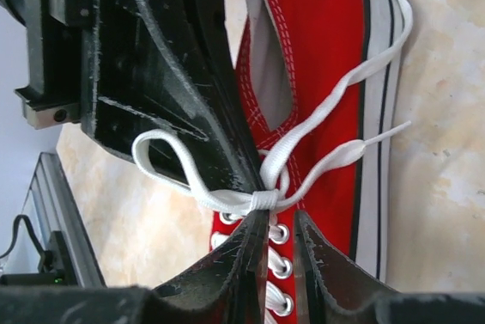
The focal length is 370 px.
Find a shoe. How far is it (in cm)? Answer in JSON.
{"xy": [329, 9], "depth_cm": 16.5}
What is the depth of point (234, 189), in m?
0.152
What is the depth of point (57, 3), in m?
0.131
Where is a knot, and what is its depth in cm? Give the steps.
Position in the image: (263, 202)
Edges: (251, 201), (279, 198)
Apparent size = √((279 - 251)² + (201 - 198)²) = 28 px
Physical size ≈ 1.2 cm
Distance = focal length × physical size / apparent size = 370 × 1.2 / 28 = 15.9 cm
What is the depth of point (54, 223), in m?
0.526
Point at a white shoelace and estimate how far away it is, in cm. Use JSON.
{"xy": [227, 202], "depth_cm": 14.7}
